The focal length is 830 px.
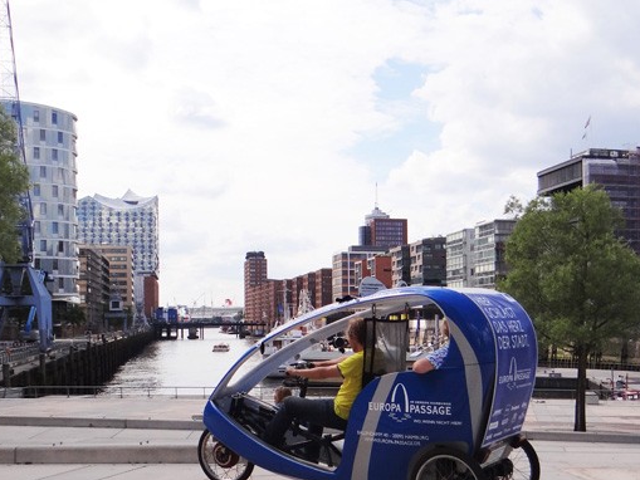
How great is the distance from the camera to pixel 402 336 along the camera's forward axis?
281 inches

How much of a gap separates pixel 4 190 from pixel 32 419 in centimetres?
600

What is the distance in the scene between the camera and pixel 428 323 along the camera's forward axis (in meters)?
8.52

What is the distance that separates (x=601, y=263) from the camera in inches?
1024

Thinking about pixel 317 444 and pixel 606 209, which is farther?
pixel 606 209

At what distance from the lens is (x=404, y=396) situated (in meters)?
6.79

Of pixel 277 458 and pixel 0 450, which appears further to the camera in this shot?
pixel 0 450

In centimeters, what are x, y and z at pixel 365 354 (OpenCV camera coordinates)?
(40, 101, 719)

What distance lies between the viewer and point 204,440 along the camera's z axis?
27.9 feet

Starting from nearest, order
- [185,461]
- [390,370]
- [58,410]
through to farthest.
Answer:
[390,370], [185,461], [58,410]

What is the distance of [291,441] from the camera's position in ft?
25.1

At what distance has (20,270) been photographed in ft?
256

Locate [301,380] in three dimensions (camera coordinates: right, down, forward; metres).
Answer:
(-0.18, 1.35, 7.88)

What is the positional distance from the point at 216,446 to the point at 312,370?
5.36 ft

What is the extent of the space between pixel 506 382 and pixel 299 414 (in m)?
1.95

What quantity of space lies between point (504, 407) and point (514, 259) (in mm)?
21084

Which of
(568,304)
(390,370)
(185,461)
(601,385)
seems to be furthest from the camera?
(601,385)

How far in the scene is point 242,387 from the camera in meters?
8.03

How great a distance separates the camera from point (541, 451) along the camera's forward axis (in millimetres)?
13762

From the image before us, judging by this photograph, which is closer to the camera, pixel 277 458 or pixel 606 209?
pixel 277 458

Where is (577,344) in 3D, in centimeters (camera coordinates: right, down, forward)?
(842, 343, 2652)

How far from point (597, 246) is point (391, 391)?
69.3ft

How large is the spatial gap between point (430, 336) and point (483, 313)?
2.22 meters
